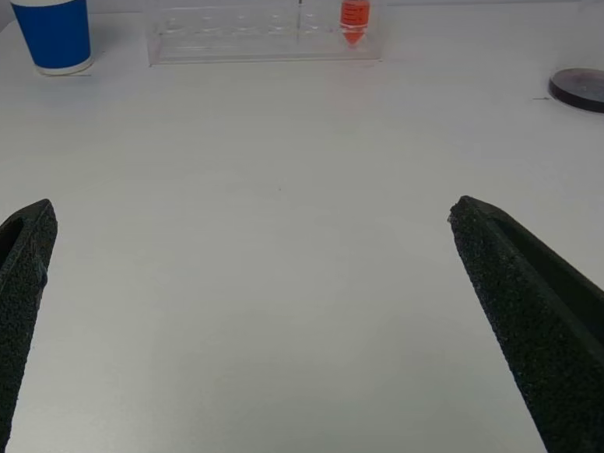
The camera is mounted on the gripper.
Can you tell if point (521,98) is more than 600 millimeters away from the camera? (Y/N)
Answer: N.
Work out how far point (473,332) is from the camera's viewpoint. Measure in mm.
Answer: 272 millimeters.
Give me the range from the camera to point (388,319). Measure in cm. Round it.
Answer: 27 centimeters.
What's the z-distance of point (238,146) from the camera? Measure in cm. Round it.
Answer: 39 centimeters.
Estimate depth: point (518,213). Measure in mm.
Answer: 350 millimeters.
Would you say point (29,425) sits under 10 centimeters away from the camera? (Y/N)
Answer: N.
